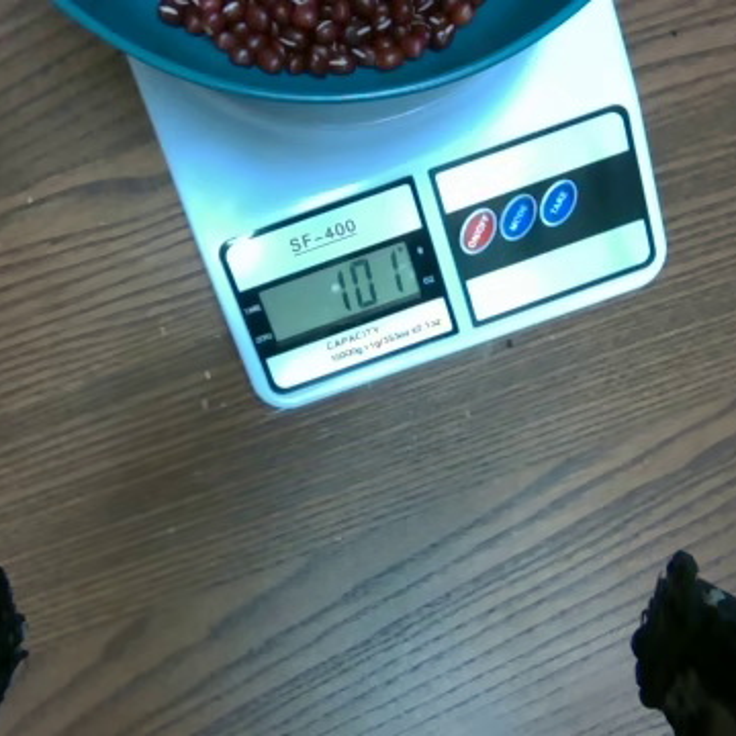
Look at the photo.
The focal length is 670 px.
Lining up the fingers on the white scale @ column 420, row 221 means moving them 2.6 centimeters right and 1.9 centimeters up.
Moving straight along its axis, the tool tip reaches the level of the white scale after 15.1 centimeters.
